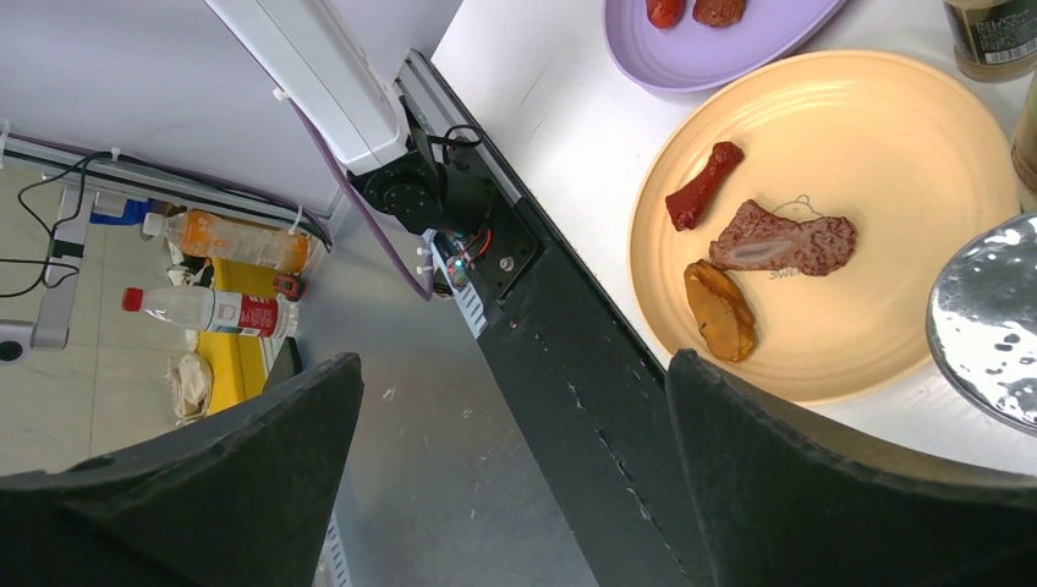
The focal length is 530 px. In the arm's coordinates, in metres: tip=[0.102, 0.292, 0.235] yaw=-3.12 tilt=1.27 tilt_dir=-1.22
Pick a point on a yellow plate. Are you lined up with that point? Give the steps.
Yellow plate: at (873, 143)
Spot straight below the gripper: (801, 393)
Error right in the image ≈ 0.056 m
Error up in the image ≈ 0.131 m
Image right, in the arm's axes = (cos(yaw), sin(yaw)) = (cos(-3.12), sin(-3.12)) = (-1.000, -0.022)
Image up, in the arm's axes = (-sin(yaw), cos(yaw)) = (0.022, -1.000)
Move = error right · image right + error up · image up = 0.056 · (-1.000, -0.022) + 0.131 · (0.022, -1.000) = (-0.053, -0.132) m
New position = tip + move = (0.102, 0.292) + (-0.053, -0.132) = (0.049, 0.160) m
Distance to move = √((-0.053)² + (-0.132)²) = 0.142 m
Lined up (within 0.02 m)? 0.142 ≥ 0.02, so no
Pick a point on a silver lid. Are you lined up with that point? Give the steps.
Silver lid: at (981, 323)
Spot straight below the gripper: (801, 393)
Error right in the image ≈ 0.095 m
Error up in the image ≈ 0.006 m
Image right, in the arm's axes = (cos(yaw), sin(yaw)) = (cos(-3.12), sin(-3.12)) = (-1.000, -0.022)
Image up, in the arm's axes = (-sin(yaw), cos(yaw)) = (0.022, -1.000)
Move = error right · image right + error up · image up = 0.095 · (-1.000, -0.022) + 0.006 · (0.022, -1.000) = (-0.095, -0.008) m
New position = tip + move = (0.102, 0.292) + (-0.095, -0.008) = (0.007, 0.284) m
Distance to move = √((-0.095)² + (-0.008)²) = 0.095 m
Lined up (within 0.02 m)? 0.095 ≥ 0.02, so no
